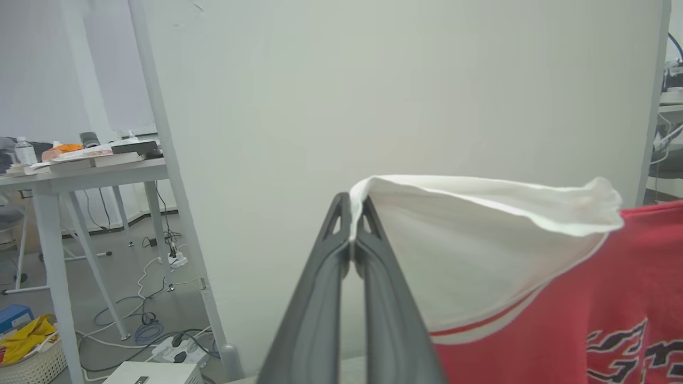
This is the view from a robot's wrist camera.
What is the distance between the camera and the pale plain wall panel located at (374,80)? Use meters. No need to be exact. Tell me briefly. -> Estimated at 0.55 m.
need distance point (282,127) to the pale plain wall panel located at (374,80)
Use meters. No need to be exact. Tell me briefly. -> My estimate is 0.22 m.
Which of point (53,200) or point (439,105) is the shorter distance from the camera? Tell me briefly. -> I'd say point (439,105).
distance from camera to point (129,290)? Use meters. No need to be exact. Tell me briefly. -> Close to 1.45 m.
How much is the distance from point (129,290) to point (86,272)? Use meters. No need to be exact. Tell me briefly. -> Close to 0.62 m.
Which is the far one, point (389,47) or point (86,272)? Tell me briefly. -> Point (86,272) sits farther back.
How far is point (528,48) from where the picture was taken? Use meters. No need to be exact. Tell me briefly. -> Its depth is about 0.55 m.
